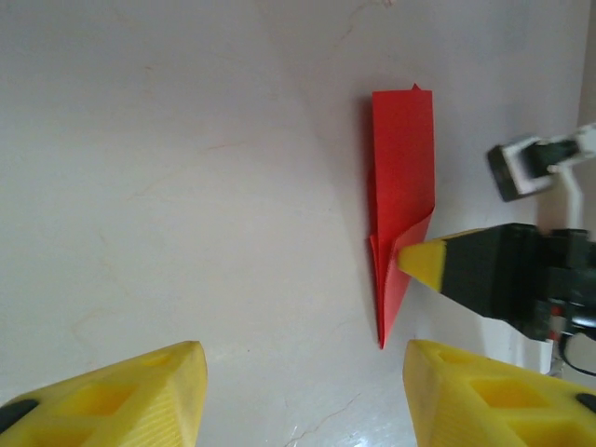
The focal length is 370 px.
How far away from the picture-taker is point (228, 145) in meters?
0.195

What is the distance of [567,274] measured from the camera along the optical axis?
0.669 feet

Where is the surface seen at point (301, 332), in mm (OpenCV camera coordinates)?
(2, 72, 240)

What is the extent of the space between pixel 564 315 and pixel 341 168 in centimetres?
15.9

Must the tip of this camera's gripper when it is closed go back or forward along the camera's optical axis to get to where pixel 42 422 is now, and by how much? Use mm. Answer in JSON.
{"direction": "back", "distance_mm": 35}

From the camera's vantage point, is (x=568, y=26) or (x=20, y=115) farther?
(x=568, y=26)

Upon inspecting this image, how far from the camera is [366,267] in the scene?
0.908 feet

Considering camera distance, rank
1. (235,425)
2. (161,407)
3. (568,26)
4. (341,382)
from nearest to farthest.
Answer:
1. (161,407)
2. (235,425)
3. (341,382)
4. (568,26)

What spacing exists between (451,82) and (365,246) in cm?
18.3

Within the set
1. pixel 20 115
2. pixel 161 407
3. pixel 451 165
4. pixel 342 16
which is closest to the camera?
pixel 161 407

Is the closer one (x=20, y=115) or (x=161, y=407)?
(x=161, y=407)

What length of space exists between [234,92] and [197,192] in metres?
0.057

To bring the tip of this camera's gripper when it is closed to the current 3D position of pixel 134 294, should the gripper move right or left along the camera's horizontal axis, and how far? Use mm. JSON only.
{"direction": "left", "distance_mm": 78}

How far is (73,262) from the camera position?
153 mm

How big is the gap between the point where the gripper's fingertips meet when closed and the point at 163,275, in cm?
10.9

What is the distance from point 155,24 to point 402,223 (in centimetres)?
21.5

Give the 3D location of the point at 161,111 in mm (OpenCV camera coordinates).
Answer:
(-64, -52, 171)

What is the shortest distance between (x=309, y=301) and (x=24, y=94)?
0.183 m

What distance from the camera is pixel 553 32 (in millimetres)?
498

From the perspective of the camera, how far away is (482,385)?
0.070m

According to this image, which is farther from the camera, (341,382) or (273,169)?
(341,382)

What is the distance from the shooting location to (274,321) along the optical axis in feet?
0.736

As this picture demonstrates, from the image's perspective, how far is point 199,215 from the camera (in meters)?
0.188

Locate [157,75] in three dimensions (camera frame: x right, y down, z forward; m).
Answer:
(-0.065, -0.068, 0.169)

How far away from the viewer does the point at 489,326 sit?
43.5cm

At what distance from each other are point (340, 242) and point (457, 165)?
17.5 cm

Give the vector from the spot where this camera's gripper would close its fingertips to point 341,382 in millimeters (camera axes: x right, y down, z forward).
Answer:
(30, 83, 176)
